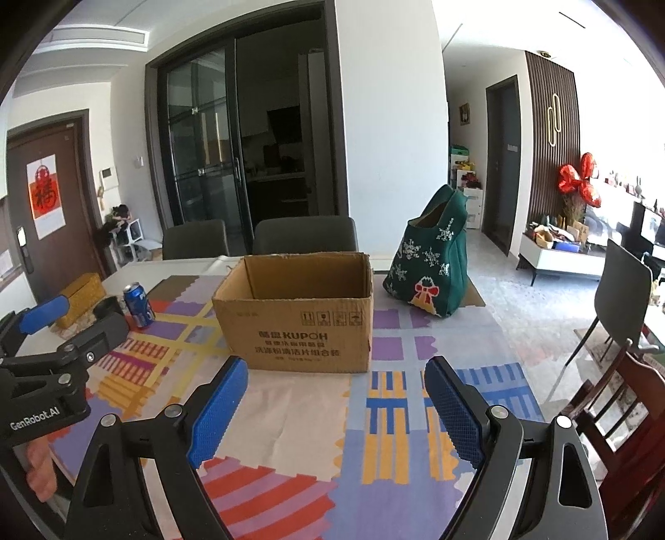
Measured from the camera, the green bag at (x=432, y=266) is 47.0cm away.
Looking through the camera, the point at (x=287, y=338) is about 36.5cm away.
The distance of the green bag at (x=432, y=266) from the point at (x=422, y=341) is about 14.5cm.
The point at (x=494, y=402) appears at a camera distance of 31.1cm.
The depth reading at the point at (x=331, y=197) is 164.5cm.
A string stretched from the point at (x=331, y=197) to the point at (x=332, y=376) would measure 145.3cm.
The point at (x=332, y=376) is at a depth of 39.7cm.
